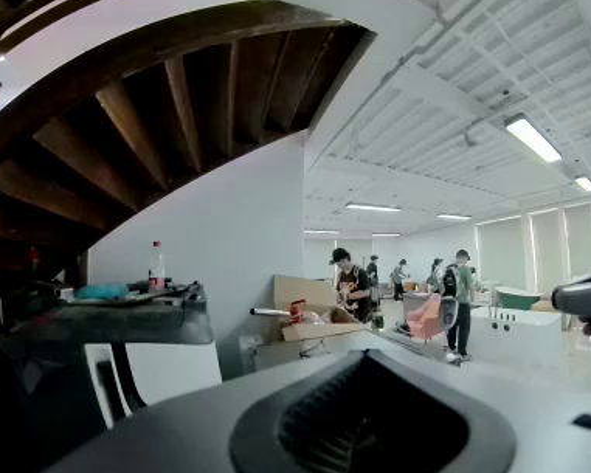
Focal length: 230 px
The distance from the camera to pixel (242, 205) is 2.03m.
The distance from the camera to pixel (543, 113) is 1.29m.
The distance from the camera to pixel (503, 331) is 2.36m.
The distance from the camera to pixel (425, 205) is 4.78m.
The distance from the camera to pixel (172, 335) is 0.65m.
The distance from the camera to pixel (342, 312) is 1.89m.
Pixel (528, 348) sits 1.96m from the camera.
